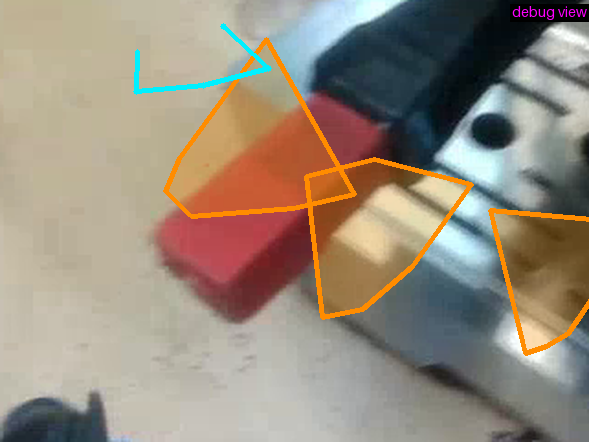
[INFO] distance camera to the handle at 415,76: 23.2 cm
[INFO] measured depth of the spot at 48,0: 59.3 cm
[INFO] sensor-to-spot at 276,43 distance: 46.2 cm
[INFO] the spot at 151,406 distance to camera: 42.2 cm
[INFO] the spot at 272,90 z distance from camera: 44.9 cm
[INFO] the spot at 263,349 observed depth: 43.1 cm
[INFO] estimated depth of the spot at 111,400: 42.7 cm
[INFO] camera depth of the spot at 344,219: 22.8 cm
